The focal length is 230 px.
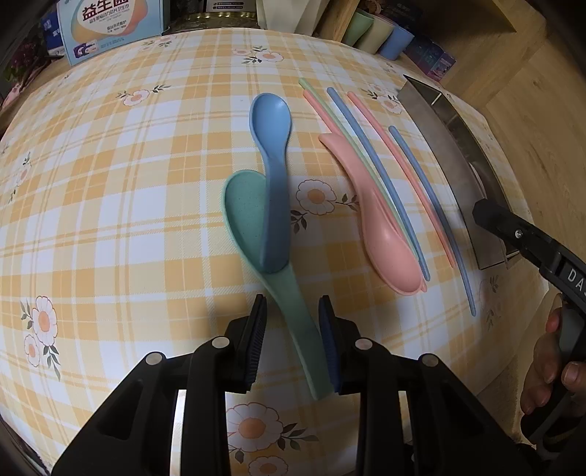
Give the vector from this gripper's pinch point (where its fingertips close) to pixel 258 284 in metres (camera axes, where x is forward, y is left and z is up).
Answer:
(0.003, 0.020, 0.010)

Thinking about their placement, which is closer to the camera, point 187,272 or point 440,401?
point 440,401

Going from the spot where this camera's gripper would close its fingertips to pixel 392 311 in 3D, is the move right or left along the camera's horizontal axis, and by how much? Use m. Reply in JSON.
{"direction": "right", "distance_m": 0.074}

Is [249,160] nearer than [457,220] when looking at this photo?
Yes

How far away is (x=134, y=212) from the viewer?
12.7 cm

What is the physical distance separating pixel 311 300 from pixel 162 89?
250 mm

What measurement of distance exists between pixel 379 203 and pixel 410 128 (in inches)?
6.61

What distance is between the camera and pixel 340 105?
0.21 metres

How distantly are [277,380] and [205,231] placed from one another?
0.10 m

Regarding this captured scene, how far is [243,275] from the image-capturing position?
133 mm

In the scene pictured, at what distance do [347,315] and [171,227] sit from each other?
12.9cm

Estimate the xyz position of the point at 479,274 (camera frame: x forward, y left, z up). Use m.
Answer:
(0.189, -0.215, -0.035)

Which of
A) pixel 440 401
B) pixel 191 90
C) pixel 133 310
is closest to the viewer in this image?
pixel 440 401

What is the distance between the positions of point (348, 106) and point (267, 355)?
0.827ft

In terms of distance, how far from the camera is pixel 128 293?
4.37 inches

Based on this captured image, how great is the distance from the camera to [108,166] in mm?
131

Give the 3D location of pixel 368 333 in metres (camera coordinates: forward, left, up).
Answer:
(0.139, -0.053, -0.061)

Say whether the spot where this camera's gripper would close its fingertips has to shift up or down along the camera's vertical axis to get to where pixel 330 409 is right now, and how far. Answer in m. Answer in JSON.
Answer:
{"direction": "down", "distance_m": 0.074}

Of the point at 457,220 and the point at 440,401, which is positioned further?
the point at 457,220

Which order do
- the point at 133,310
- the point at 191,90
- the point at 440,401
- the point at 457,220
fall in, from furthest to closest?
1. the point at 457,220
2. the point at 191,90
3. the point at 133,310
4. the point at 440,401

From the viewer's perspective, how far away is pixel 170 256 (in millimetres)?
125

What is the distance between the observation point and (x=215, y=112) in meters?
0.17

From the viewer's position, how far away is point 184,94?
17.0 cm

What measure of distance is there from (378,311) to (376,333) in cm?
1.6

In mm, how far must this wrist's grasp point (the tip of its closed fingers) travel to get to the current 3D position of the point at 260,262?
31

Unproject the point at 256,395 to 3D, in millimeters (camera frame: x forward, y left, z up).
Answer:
(111, 21, -91)

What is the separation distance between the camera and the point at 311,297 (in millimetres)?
138
